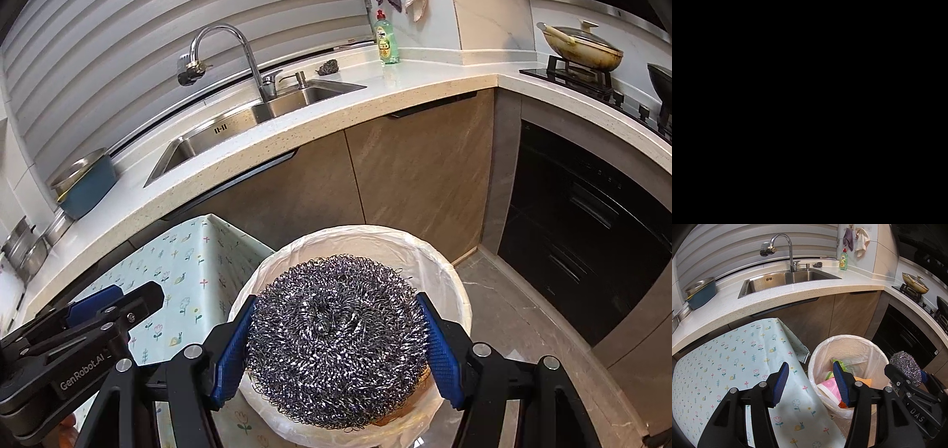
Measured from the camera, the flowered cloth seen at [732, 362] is 0.232 metres away.
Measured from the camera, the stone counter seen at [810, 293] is 0.407 metres away.
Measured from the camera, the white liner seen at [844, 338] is 0.332 metres away.
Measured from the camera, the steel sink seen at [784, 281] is 0.760 metres away.
